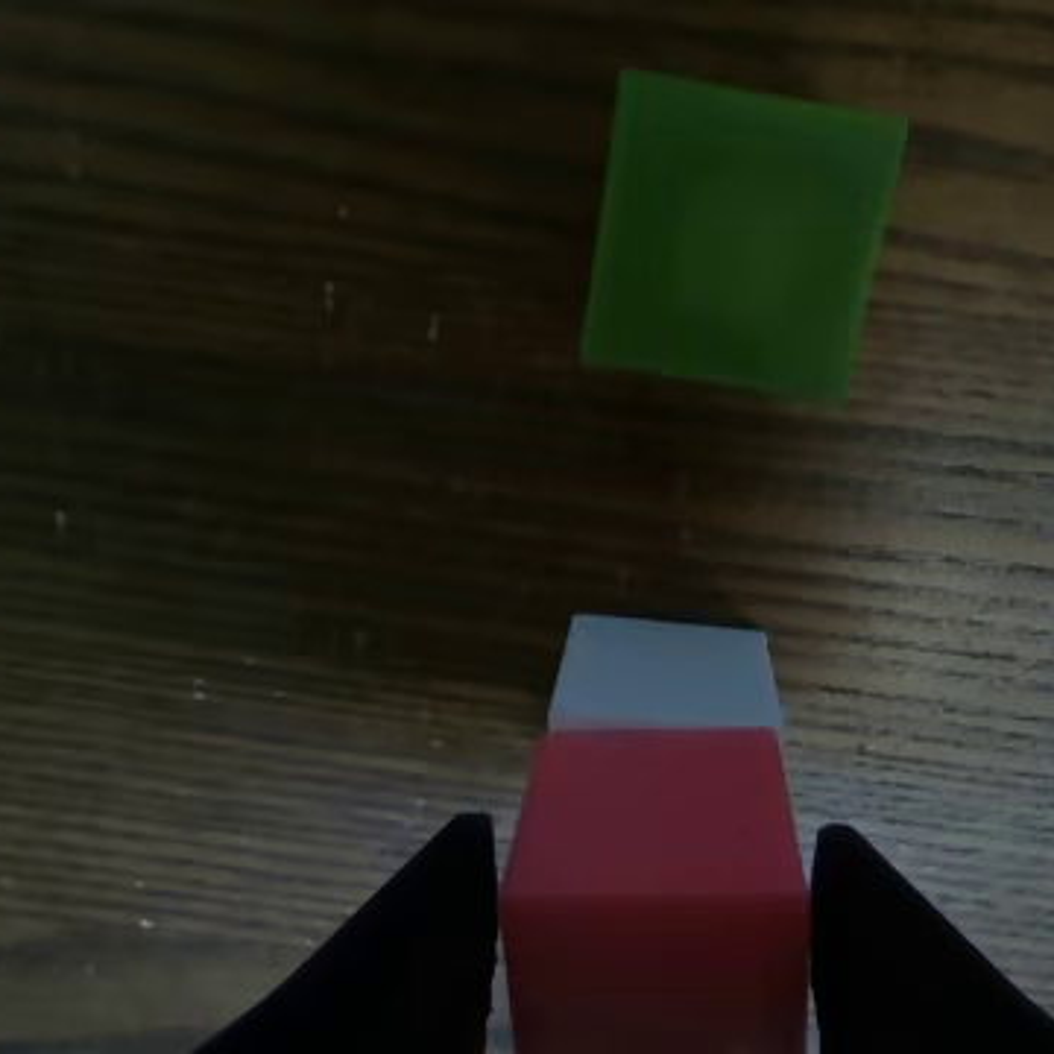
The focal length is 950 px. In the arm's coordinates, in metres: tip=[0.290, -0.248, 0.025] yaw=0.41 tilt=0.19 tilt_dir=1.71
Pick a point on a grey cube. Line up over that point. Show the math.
Grey cube: at (663, 674)
Where the gripper would land: (642, 880)
Offset right in the picture ≈ 0.002 m
Offset up in the picture ≈ 0.013 m
Picture right, in the arm's axes = (cos(yaw), sin(yaw)) = (cos(0.41), sin(0.41)) = (0.917, 0.399)
Picture up, in the arm's axes = (-sin(yaw), cos(yaw)) = (-0.399, 0.917)
Move = offset right × picture right + offset up × picture up = 0.002 × (0.917, 0.399) + 0.013 × (-0.399, 0.917) = (-0.003, 0.013) m
Target = tip + move = (0.290, -0.248) + (-0.003, 0.013) = (0.287, -0.235) m
Length of the move = √((-0.003)² + 0.013²) = 0.013 m
Lined up to begin with (within 0.02 m)? 0.013 < 0.02, so yes
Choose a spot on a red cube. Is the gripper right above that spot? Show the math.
Red cube: at (654, 876)
Where the gripper would land: (642, 880)
Offset right in the picture ≈ 0.001 m
Offset up in the picture ≈ 0.010 m
Picture right, in the arm's axes = (cos(yaw), sin(yaw)) = (cos(0.41), sin(0.41)) = (0.917, 0.399)
Picture up, in the arm's axes = (-sin(yaw), cos(yaw)) = (-0.399, 0.917)
Move = offset right × picture right + offset up × picture up = 0.001 × (0.917, 0.399) + 0.010 × (-0.399, 0.917) = (-0.003, 0.010) m
Target = tip + move = (0.290, -0.248) + (-0.003, 0.010) = (0.287, -0.238) m
Length of the move = √((-0.003)² + 0.010²) = 0.010 m
Lined up (within 0.02 m)? 0.010 < 0.02, so yes
